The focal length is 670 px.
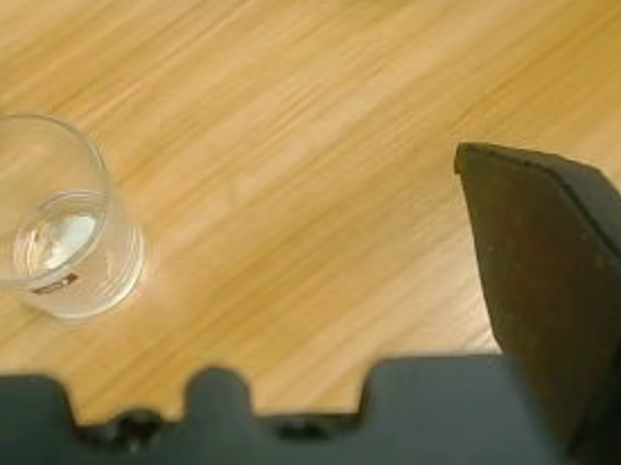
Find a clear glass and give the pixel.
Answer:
(44, 215)

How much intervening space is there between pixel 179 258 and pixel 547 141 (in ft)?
0.621

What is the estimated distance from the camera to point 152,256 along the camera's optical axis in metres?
0.326

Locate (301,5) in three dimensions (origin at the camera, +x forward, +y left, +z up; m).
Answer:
(0.370, 0.005, 0.124)

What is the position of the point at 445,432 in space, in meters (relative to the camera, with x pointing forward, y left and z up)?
(0.054, -0.010, -0.016)

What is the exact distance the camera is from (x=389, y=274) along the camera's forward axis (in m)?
0.326

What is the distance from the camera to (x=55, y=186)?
0.334 m

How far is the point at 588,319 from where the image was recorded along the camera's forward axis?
9.0 centimetres

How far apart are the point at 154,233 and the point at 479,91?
0.591 ft

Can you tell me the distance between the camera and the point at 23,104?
0.349 meters

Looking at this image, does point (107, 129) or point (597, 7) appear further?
point (597, 7)

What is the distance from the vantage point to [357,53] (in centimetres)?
36.2

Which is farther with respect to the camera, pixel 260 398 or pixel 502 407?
pixel 260 398

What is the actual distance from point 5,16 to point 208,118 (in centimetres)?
13.8

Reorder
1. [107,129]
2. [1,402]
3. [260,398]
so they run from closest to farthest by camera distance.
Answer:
[1,402], [260,398], [107,129]

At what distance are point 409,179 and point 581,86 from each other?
0.099 meters

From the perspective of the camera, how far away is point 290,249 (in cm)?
32.9

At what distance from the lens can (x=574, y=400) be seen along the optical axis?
0.304 ft
